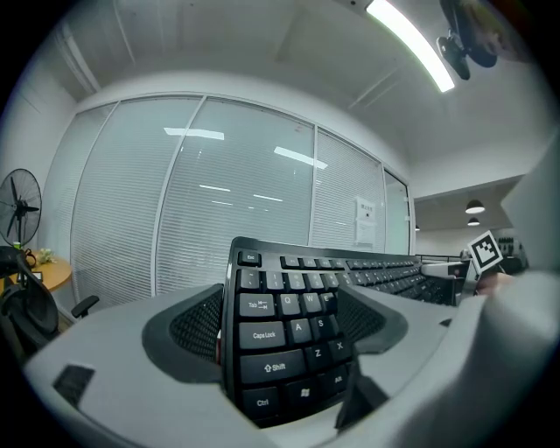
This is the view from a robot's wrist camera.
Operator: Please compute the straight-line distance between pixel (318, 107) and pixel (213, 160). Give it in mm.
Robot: The real-world distance between pixel (318, 107) and pixel (213, 160) is approximately 1281 mm.
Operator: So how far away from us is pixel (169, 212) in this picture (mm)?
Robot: In camera coordinates, pixel (169, 212) has a depth of 698 mm.
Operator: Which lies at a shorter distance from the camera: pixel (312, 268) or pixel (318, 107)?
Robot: For pixel (312, 268) versus pixel (318, 107), closer to the camera is pixel (312, 268).
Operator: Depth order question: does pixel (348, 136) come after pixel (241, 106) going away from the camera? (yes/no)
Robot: Yes
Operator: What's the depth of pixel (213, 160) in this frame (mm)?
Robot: Pixel (213, 160) is at a depth of 813 mm.
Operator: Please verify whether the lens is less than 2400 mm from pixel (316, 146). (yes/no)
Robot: Yes
